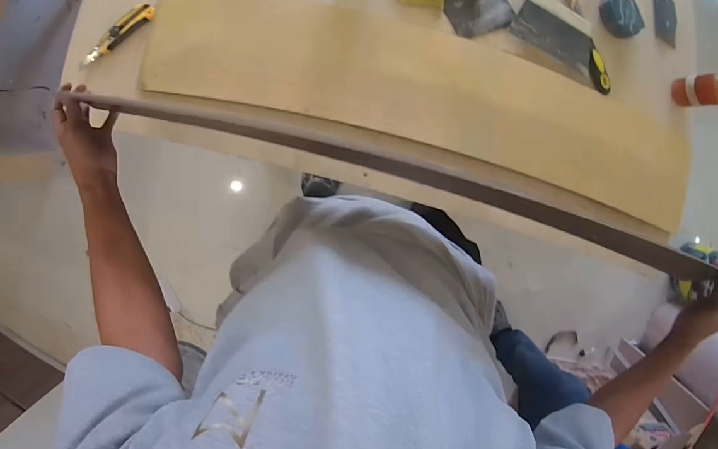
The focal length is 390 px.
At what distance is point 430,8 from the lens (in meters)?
0.521

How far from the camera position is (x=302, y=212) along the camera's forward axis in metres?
0.507

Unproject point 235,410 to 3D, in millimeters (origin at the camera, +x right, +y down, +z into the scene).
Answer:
(-77, 121, 220)

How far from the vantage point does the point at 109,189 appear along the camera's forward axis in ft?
1.402

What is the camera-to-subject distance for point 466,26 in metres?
0.521

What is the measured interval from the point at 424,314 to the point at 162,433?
235mm

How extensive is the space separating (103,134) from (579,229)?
0.703 metres

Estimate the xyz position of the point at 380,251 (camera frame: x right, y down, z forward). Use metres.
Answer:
(0.022, 0.026, 0.384)

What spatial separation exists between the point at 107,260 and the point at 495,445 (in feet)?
1.390

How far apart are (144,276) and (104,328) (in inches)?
3.10

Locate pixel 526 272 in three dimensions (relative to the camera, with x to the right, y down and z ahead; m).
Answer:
(0.665, 0.181, 1.418)

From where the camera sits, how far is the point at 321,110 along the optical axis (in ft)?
1.744

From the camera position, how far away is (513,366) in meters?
1.085

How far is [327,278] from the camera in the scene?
0.294m

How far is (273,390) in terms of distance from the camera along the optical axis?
9.37 inches

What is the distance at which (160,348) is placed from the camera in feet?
1.155
